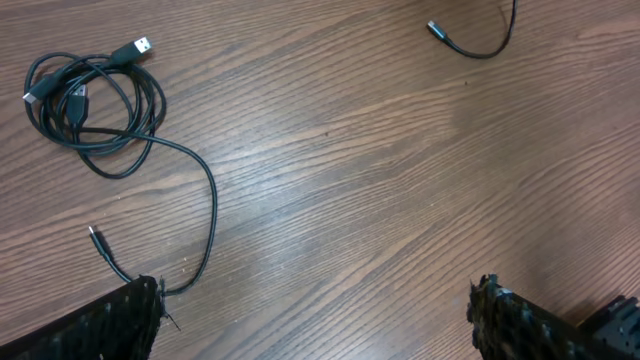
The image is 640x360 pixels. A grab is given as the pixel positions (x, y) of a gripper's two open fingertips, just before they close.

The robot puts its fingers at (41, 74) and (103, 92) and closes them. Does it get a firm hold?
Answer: Yes

